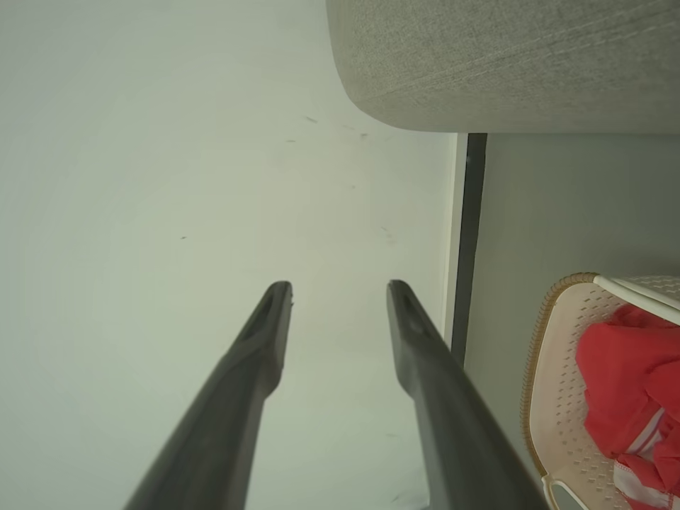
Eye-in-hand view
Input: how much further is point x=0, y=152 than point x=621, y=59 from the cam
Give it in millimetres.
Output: 396 mm
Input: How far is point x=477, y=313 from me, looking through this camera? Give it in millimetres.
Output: 756 mm
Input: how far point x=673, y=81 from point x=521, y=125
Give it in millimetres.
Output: 126 mm
